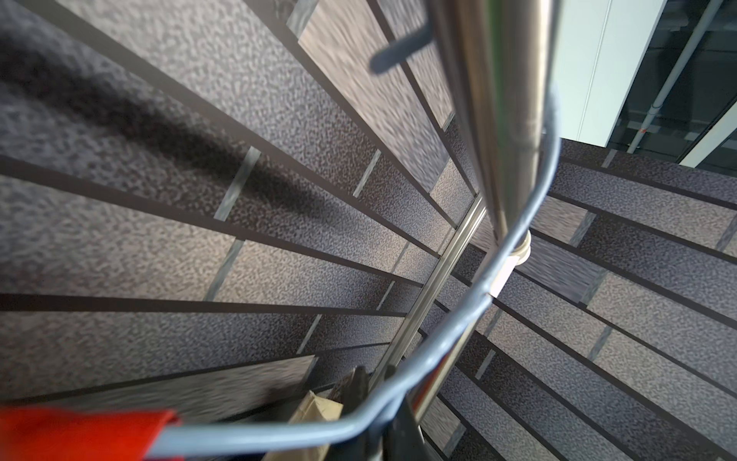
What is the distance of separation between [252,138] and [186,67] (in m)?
0.06

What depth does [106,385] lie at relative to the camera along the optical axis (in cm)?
23.2

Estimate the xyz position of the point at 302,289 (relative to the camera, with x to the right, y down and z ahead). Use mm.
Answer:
(-100, 81, 369)

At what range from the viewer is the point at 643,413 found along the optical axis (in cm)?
44.7

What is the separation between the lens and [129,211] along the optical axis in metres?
0.19

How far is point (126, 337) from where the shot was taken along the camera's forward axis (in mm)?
228

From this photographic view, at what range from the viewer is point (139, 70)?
0.17 meters

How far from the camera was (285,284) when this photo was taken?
33.9 centimetres

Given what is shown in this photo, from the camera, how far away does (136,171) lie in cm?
18.5

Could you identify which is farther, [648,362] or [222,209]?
[648,362]

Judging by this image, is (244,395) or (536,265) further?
(536,265)

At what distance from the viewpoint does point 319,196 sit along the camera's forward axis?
0.32 metres

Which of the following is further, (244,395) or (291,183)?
(244,395)

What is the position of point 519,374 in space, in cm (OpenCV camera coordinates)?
(31.2, 28.9, 55.1)

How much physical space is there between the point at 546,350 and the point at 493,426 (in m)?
0.19

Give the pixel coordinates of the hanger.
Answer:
(255, 436)

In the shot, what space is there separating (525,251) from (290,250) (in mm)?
252

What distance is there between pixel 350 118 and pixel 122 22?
0.19 metres
